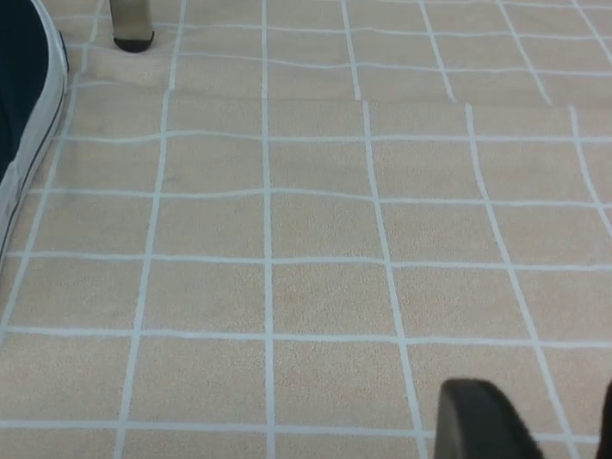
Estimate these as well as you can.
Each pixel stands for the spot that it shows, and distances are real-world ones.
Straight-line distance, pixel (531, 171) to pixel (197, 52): 197 mm.
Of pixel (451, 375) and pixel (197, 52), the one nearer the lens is pixel (451, 375).
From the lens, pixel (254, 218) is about 345 mm away.
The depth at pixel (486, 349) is 300 mm.
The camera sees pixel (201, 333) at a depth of 292 mm.
